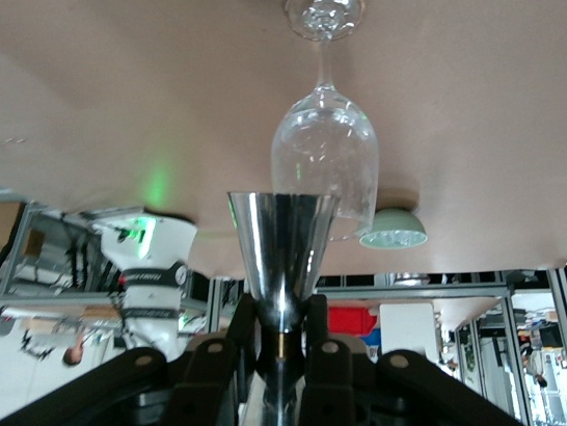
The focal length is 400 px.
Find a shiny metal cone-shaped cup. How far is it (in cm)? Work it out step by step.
Pixel: (281, 228)
Endpoints: (277, 332), (283, 194)
Size in the image = √((283 − 277)² + (332 − 194)²) = 138 px
Actual size ≈ 4.8 cm
Depth = focal length × actual size ÷ size in the image = 400 × 4.8 ÷ 138 = 13.9 cm
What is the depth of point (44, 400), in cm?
9.4
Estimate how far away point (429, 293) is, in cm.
197.3
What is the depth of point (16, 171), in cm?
65.9
